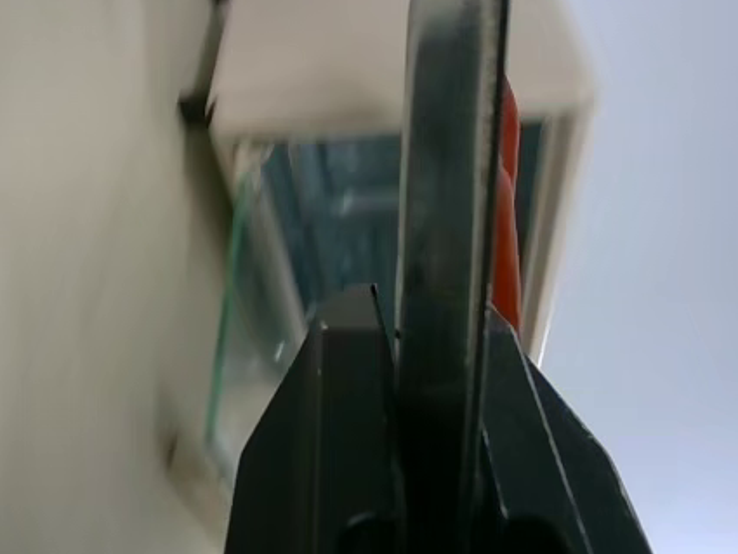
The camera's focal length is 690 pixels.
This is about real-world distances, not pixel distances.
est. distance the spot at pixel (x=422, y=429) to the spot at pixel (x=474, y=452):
0.2 inches
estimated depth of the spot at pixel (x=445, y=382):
2.4 inches
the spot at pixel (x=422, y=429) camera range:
2.5 inches
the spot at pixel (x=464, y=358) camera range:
2.4 inches
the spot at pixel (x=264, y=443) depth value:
2.5 inches
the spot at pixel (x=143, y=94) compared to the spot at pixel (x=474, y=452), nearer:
the spot at pixel (x=474, y=452)
